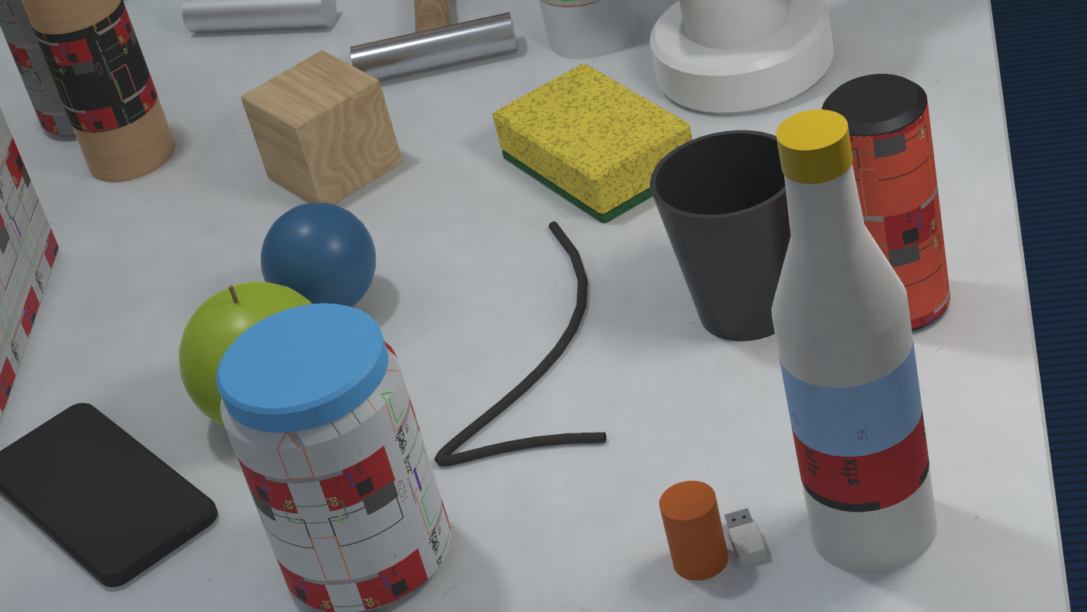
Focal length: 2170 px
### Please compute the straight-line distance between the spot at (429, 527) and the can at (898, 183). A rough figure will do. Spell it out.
two hundred ninety millimetres

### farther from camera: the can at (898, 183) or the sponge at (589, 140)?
the sponge

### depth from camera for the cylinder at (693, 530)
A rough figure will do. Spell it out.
one thousand eighteen millimetres

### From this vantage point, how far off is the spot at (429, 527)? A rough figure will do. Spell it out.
one thousand sixty millimetres

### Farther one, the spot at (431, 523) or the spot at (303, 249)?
the spot at (303, 249)

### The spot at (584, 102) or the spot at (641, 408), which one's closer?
the spot at (641, 408)

